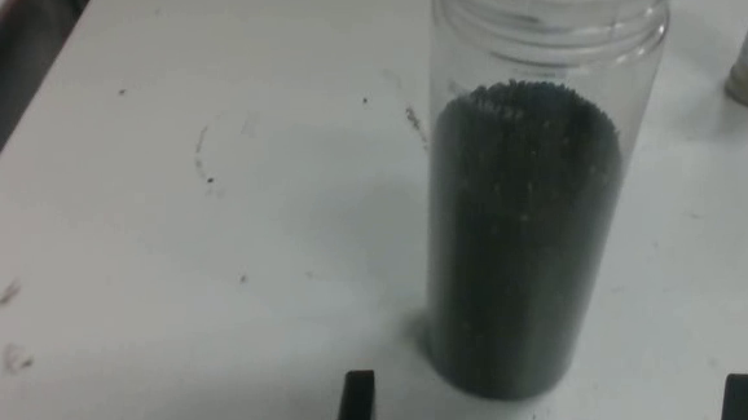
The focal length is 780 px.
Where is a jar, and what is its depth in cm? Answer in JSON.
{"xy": [548, 34], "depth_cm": 19.0}
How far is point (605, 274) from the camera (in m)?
0.362
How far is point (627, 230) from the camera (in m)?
0.380
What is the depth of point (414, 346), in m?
0.335
